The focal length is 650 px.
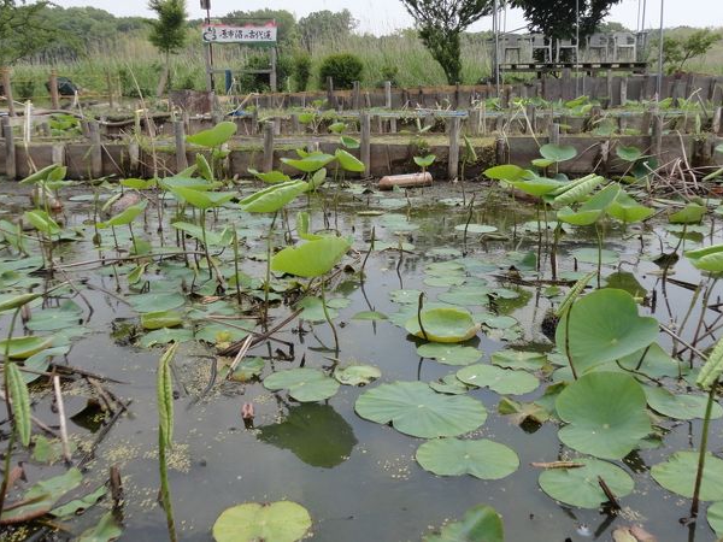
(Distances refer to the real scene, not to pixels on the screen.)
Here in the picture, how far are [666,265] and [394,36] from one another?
16.4m

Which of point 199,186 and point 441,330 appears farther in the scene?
point 199,186

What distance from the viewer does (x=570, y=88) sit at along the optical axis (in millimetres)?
13639

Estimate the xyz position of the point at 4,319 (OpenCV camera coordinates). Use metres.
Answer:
(-1.63, 0.22, 2.98)

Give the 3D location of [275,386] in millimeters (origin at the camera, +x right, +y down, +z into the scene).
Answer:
(-304, 406, 2297)

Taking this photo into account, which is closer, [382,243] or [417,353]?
[417,353]

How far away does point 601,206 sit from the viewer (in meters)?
2.81

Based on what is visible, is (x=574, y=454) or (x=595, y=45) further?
(x=595, y=45)

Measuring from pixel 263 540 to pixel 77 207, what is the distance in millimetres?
4861

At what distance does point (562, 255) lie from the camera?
12.9 ft

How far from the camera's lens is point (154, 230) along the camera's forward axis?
480 centimetres

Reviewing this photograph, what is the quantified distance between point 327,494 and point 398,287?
70.0 inches

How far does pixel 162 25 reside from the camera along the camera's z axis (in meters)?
17.5

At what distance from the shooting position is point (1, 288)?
3.23m

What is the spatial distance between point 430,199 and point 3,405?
13.6 ft

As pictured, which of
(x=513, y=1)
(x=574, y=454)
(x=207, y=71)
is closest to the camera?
(x=574, y=454)

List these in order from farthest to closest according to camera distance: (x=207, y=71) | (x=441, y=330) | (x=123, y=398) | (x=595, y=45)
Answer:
(x=595, y=45), (x=207, y=71), (x=441, y=330), (x=123, y=398)

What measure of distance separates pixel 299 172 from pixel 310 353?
436cm

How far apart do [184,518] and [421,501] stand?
0.60m

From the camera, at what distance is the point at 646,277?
3.48 m

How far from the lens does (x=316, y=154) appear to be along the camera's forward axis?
431cm

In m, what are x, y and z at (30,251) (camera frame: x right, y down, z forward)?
(-2.08, -0.12, 4.10)

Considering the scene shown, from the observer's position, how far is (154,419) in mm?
2109
